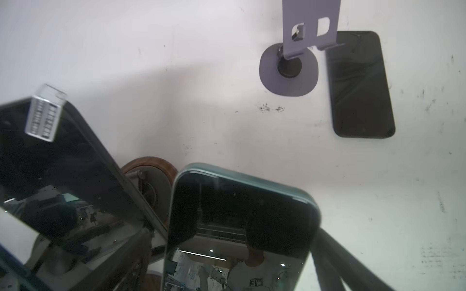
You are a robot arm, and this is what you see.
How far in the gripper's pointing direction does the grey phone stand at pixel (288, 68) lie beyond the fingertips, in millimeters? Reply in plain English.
Roughly 185 mm ahead of the tips.
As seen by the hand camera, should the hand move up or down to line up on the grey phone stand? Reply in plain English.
Up, toward the grey phone stand.
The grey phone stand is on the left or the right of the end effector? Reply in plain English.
Hmm, right.
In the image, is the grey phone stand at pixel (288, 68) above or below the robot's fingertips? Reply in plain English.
In the image, the grey phone stand at pixel (288, 68) is above the robot's fingertips.
